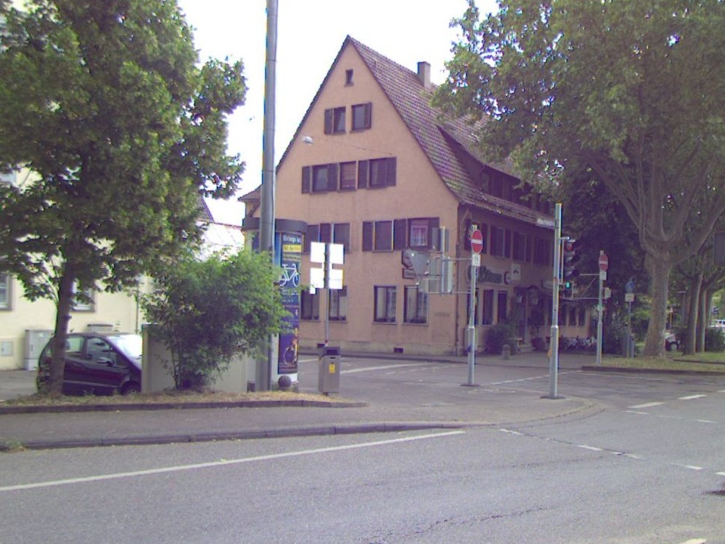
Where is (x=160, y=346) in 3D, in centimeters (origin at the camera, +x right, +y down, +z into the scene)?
(-367, 130, 1355)

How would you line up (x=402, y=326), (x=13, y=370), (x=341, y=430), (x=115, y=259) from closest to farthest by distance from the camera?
(x=341, y=430), (x=115, y=259), (x=13, y=370), (x=402, y=326)

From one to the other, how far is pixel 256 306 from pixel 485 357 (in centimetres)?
1808

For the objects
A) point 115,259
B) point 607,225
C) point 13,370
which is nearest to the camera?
point 115,259

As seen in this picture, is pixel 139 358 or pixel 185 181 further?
pixel 139 358

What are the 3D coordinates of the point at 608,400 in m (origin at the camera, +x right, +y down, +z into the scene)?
(5.00, 2.50, 14.89)

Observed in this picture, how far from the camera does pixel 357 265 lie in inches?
1386

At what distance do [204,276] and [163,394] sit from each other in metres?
1.99

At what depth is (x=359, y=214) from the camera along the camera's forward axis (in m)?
35.3

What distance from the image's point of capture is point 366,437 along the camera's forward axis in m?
9.36

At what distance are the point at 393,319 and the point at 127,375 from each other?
19356 mm

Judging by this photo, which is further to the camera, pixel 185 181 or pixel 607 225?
pixel 607 225

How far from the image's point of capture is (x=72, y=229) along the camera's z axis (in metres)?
11.8

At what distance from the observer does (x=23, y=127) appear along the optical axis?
10184 mm

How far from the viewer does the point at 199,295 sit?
38.9 ft

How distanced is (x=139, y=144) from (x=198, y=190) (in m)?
1.93

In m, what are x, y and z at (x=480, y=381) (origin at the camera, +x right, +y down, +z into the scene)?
(3.00, 2.66, 18.63)

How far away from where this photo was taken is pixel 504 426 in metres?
10.6

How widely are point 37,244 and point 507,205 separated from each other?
29415 millimetres

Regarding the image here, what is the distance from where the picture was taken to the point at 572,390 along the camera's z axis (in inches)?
682

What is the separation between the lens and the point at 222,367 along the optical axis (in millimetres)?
14180

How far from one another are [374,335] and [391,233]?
4.55 m

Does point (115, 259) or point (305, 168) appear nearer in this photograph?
point (115, 259)
